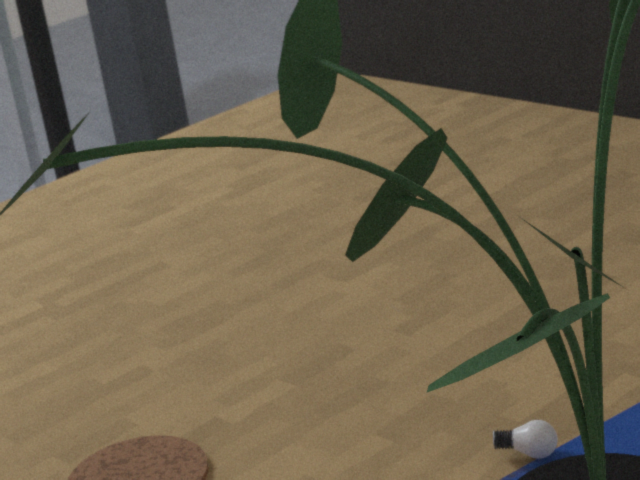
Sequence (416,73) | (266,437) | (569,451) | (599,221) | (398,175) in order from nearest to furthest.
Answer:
(398,175) < (599,221) < (569,451) < (266,437) < (416,73)

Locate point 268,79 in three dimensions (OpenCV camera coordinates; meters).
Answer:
(-0.165, -0.515, 4.439)

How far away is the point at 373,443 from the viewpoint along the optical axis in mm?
852

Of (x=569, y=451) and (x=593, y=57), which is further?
(x=593, y=57)

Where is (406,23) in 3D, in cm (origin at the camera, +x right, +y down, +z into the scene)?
(9.4, -23.5, 150.0)

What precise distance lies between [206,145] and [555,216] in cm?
68.1

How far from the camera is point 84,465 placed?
86.9 cm

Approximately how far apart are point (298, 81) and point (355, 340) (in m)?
0.32

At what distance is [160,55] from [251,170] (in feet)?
8.38

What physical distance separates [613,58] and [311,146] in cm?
12.8

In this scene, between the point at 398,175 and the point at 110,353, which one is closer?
the point at 398,175

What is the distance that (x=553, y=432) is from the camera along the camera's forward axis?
803 millimetres

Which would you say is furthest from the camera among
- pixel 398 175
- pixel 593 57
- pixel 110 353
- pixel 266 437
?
pixel 593 57

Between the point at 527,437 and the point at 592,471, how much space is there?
7.84 inches

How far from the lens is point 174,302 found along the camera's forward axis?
108.5 centimetres

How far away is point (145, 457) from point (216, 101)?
3482 mm

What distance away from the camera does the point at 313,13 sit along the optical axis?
0.72 metres

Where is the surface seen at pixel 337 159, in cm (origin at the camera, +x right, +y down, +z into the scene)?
(0.6, -3.0, 51.3)

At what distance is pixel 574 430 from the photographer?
2.735 ft

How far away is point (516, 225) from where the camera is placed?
112.8cm

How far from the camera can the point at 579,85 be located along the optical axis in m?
1.35

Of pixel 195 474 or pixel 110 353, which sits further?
pixel 110 353

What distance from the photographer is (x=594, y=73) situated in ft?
4.38
